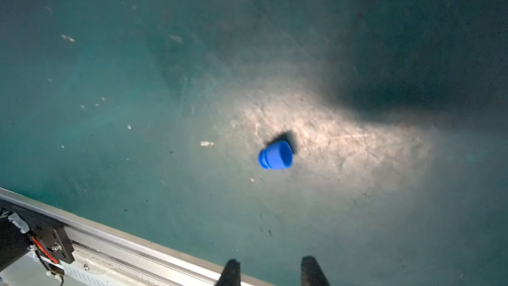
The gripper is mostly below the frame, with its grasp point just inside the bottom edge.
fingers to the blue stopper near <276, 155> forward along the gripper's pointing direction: 7.0 centimetres
